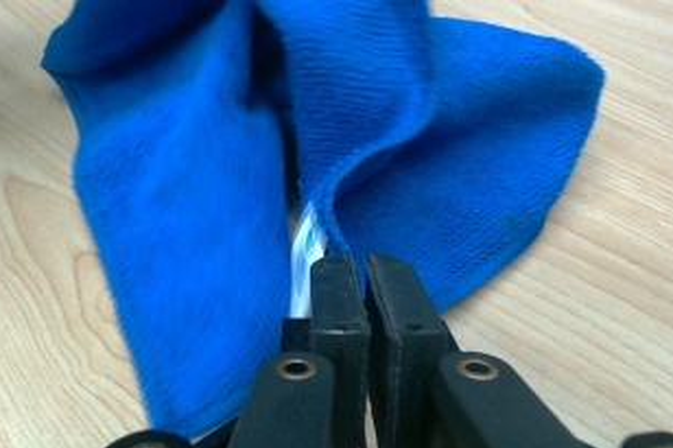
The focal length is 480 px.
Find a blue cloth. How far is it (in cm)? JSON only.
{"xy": [372, 105], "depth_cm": 12.7}
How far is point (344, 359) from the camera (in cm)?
7.5
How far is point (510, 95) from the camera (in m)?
0.141
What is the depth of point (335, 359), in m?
0.075
